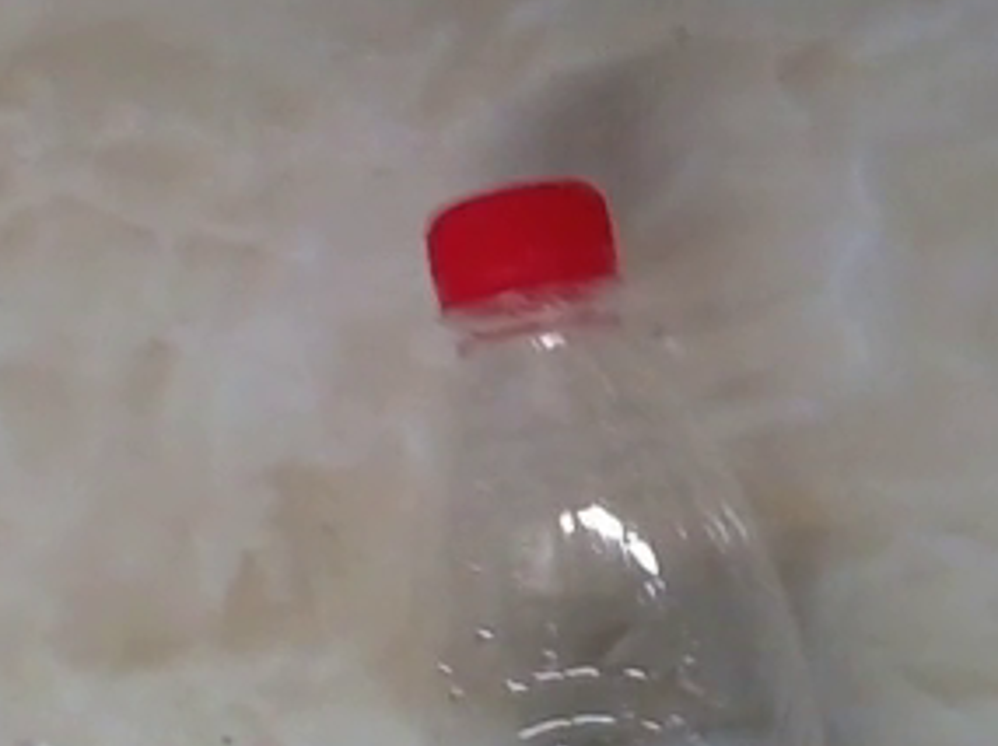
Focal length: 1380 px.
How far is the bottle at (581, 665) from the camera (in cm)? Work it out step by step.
True size ≈ 5.6 cm
Endpoints: (441, 693), (794, 623)
Size in pixels = sqrt((794 - 441)^2 + (693 - 623)^2) = 360 px
Distance = focal length * true size / size in pixels = 1380 * 5.6 / 360 = 21.5 cm
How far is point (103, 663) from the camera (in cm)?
27.8
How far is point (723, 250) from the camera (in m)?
0.262
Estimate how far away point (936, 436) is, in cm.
25.1
